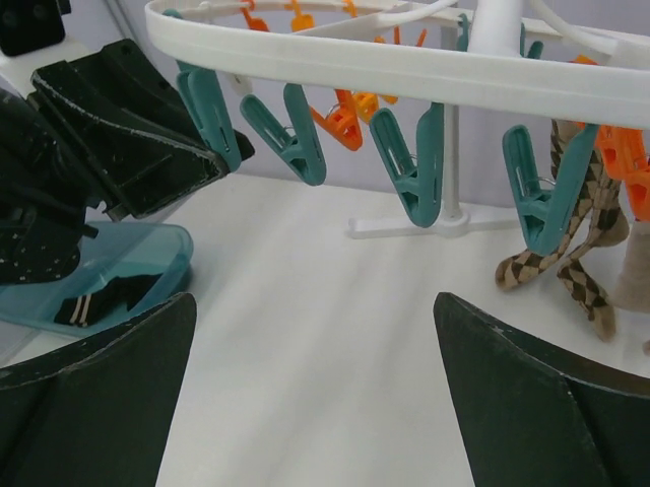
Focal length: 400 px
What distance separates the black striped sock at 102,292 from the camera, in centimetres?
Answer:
Roughly 74.0 centimetres.
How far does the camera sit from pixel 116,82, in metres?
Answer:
Roughly 0.254 metres.
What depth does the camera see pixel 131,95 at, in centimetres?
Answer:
Roughly 25.4 centimetres.
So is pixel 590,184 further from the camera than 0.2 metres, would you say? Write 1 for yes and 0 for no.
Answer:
1
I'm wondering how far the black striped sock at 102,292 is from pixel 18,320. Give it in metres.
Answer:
Roughly 0.131 metres.
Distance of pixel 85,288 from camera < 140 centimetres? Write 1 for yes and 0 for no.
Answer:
1
